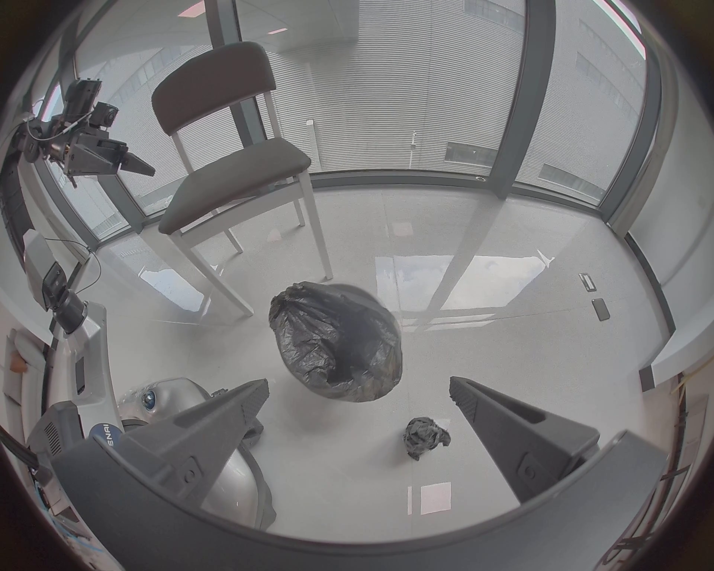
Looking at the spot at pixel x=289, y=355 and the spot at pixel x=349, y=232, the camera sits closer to the spot at pixel x=289, y=355.
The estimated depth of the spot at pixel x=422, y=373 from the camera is 52.8cm.
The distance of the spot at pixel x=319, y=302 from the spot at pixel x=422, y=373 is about 38.1cm.
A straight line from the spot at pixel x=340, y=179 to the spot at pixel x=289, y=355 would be 104.6cm long.
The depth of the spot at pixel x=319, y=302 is 38.5cm.
